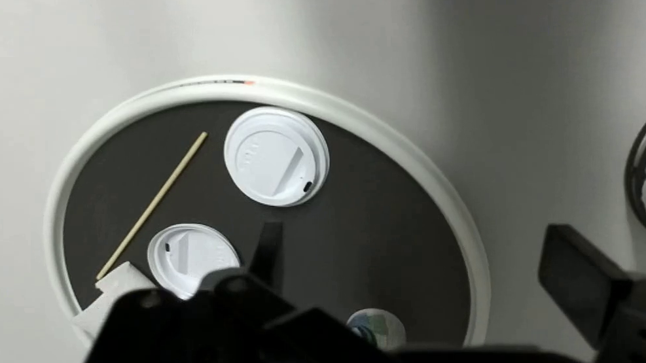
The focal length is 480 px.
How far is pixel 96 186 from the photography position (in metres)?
0.467

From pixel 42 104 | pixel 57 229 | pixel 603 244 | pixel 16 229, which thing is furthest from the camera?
pixel 16 229

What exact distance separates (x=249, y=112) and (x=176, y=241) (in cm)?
16.2

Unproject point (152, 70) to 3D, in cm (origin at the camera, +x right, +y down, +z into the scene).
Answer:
(-14.7, -9.5, 41.5)

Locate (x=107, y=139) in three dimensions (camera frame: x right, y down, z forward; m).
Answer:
(-0.198, -0.038, 0.441)

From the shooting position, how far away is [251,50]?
391 millimetres

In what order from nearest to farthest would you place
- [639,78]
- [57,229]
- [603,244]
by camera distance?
[639,78], [603,244], [57,229]

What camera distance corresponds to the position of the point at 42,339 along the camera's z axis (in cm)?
61.5

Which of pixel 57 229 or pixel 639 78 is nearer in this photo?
pixel 639 78

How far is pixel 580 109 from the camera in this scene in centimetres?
36.5

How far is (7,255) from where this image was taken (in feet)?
1.818

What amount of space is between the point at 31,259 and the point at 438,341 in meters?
0.460

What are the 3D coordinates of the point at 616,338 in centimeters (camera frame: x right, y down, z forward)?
(5.5, 3.0, 9.0)

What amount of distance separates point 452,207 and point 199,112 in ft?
0.752

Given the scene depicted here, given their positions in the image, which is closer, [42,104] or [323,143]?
[323,143]

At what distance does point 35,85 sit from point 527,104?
0.429 m

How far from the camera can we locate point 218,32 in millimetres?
389

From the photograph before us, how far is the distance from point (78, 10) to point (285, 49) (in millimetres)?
179

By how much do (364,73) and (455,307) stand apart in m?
0.234

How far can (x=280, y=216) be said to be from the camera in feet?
1.446

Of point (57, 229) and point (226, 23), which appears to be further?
point (57, 229)

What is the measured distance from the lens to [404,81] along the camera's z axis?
1.243ft

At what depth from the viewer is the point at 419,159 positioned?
1.298 ft
